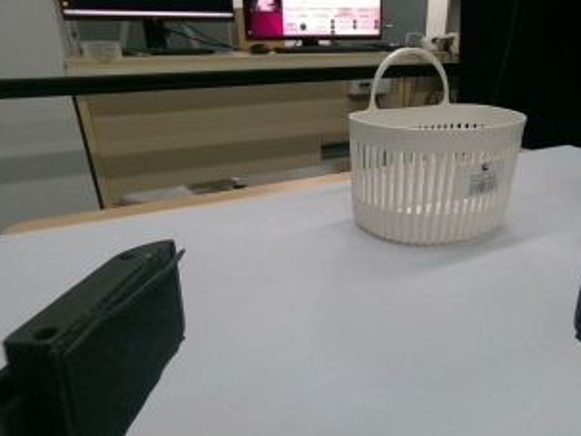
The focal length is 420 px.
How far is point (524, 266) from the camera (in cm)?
32.6
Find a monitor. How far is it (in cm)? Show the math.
Location: (308, 21)
Edge pixels: (245, 22), (381, 22)
Apparent size = 381 − 245 = 136 px
True size ≈ 60.3 cm
Distance from the camera = focal length × true size ÷ apparent size = 420 × 60.3 ÷ 136 = 186.2 cm
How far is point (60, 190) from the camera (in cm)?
127.2
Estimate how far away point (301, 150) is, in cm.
162.0
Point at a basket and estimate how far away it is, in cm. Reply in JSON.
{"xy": [434, 152], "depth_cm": 31.7}
